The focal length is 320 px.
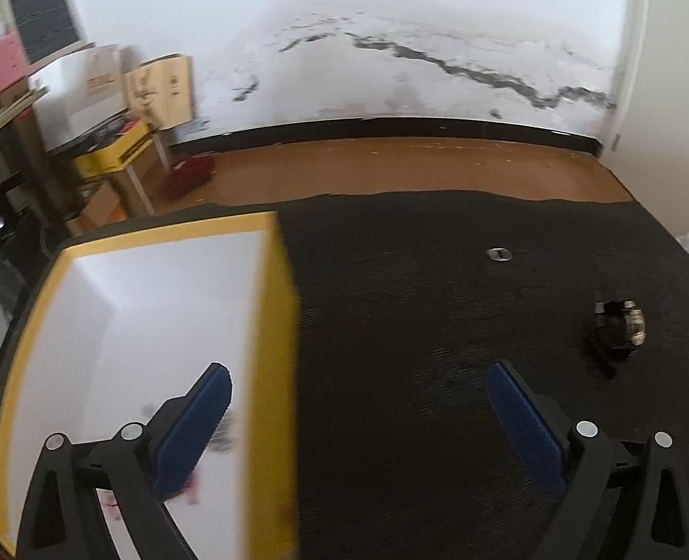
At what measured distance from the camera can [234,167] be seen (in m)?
1.372

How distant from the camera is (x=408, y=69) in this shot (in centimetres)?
118.6

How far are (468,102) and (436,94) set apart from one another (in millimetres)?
175

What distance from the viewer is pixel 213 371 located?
0.101 meters

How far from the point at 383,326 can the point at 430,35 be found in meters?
1.394

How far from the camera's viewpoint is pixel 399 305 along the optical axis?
0.301 metres

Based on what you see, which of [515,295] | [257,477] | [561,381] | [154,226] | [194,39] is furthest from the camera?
[194,39]

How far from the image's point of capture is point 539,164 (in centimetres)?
128.7

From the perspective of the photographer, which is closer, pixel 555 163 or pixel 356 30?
pixel 356 30

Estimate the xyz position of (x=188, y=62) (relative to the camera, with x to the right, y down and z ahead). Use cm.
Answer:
(-72.4, -97.9, 105.7)

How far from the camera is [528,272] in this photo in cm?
31.5

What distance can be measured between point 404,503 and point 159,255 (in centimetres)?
28.9

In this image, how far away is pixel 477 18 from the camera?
0.951 metres

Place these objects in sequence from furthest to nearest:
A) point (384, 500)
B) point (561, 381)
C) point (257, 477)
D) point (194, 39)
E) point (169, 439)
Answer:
point (194, 39)
point (561, 381)
point (384, 500)
point (257, 477)
point (169, 439)

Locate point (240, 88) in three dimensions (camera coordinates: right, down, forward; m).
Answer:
(-0.499, -0.897, 1.232)

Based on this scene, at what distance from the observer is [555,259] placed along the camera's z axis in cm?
32.4

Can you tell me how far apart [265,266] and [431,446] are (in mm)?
182

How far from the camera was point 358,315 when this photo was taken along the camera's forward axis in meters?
0.298

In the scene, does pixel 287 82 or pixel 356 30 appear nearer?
pixel 356 30

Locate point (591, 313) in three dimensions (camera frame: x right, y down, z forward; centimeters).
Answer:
(27.5, 3.9, 27.2)

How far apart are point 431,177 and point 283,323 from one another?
3.777ft

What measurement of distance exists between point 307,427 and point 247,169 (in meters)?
1.343

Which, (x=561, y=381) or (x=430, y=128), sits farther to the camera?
(x=430, y=128)
